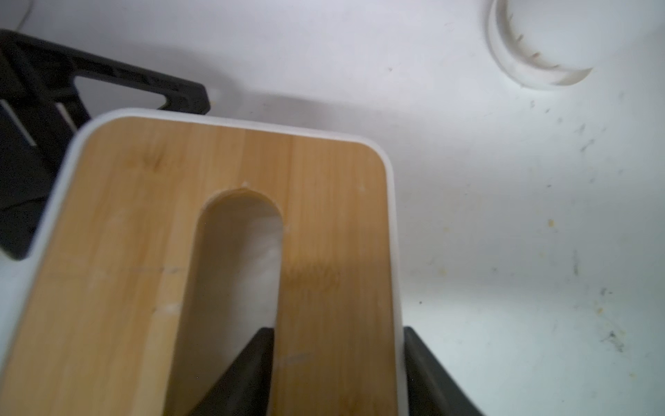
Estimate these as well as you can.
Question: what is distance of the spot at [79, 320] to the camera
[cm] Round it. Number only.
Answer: 7

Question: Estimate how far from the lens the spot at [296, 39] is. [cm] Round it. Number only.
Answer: 21

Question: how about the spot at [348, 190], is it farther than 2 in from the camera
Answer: Yes.

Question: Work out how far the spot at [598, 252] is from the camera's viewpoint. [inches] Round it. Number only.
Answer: 9

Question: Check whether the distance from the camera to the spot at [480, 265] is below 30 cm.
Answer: Yes.

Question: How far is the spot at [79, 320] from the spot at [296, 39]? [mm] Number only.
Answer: 224

